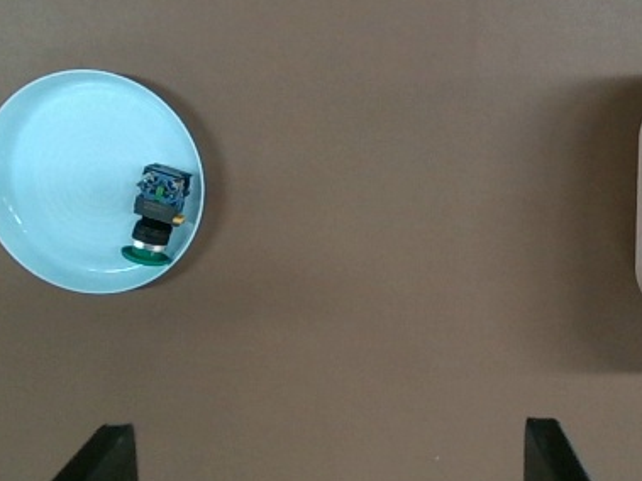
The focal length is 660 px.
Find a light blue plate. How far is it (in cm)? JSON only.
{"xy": [68, 148], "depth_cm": 54.5}
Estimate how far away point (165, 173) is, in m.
0.521
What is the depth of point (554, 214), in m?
0.549
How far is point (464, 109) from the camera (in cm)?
53.7
